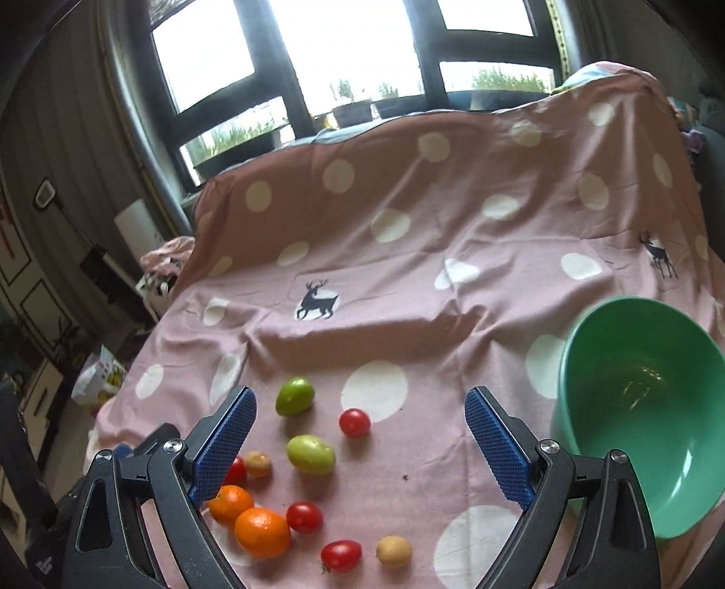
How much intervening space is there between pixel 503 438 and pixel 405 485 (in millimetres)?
153

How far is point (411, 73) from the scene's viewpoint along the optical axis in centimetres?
84.9

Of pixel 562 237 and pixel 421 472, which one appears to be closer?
pixel 421 472

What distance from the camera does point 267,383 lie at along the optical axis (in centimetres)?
30.8

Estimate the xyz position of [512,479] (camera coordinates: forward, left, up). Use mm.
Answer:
(65, -46, -51)

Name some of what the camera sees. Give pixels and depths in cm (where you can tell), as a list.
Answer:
- cloth (453,254): 37.6 cm
- green bowl (644,408)

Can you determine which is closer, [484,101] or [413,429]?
[413,429]

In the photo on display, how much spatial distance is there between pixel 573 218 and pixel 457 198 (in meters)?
0.217

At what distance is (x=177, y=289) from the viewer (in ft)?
1.922

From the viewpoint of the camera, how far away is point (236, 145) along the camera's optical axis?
1.059 meters

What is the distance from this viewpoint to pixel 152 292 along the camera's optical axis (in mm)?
602

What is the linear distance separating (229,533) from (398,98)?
1389 millimetres

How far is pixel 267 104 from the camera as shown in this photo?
920 mm

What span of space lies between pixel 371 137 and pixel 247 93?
0.832 metres

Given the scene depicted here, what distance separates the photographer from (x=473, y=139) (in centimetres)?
44.5

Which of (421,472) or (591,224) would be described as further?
(591,224)

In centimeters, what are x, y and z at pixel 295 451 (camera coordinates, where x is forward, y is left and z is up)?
(20.8, 5.5, -11.7)

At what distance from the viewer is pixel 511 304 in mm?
288
